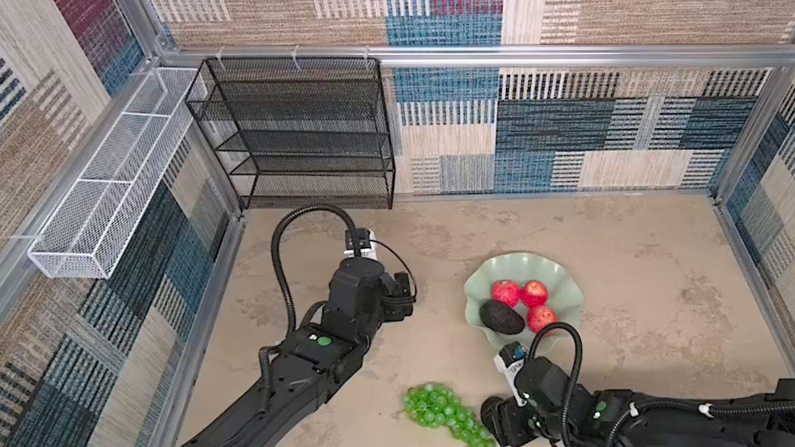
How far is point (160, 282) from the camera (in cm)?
96.4
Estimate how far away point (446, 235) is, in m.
1.161
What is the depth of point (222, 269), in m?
1.160
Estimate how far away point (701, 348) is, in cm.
97.6
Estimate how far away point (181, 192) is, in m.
1.052
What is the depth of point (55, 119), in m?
0.725
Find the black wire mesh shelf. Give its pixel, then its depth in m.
(286, 133), 1.121 m
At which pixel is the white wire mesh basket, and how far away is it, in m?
(84, 238), 0.713 m
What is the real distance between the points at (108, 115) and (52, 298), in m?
0.305
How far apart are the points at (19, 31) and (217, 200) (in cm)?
56.9
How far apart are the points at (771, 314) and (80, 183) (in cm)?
127.0
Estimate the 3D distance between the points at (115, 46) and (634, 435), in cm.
100.1
